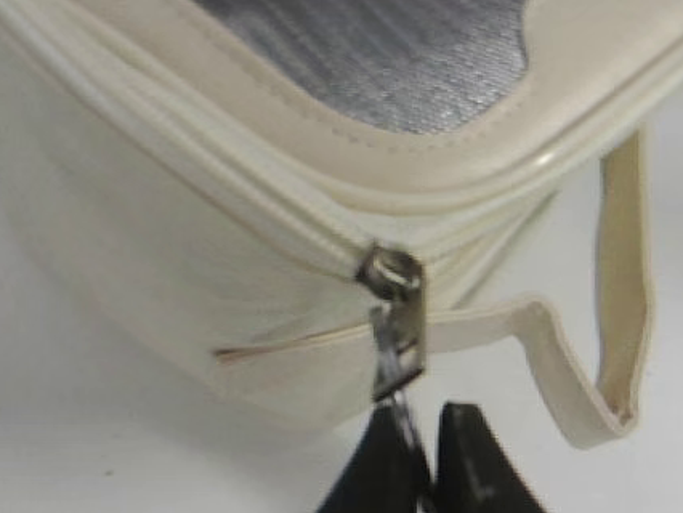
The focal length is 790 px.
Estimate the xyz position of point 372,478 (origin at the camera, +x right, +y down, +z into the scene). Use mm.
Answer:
(4, 26, 94)

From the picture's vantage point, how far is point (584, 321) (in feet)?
0.916

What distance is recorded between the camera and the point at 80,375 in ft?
0.798

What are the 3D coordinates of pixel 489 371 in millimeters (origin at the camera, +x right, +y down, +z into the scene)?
(50, 39, 264)

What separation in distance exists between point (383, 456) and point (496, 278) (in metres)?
0.190

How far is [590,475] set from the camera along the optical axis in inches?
9.96

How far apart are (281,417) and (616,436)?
11.0 centimetres

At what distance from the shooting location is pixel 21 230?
26.2 centimetres

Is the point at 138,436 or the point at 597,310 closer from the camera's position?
the point at 138,436

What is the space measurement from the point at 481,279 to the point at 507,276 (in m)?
0.011

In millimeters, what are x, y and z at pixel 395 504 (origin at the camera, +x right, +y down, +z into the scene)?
(6, 28, 88)

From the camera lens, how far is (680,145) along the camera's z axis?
0.322 metres

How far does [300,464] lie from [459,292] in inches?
3.13

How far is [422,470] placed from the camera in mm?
103

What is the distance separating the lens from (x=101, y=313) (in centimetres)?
25.2

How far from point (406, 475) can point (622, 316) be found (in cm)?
20.9

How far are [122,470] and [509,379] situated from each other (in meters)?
0.124

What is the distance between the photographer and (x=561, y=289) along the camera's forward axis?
11.15 inches

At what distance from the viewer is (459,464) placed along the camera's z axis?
9.7 centimetres
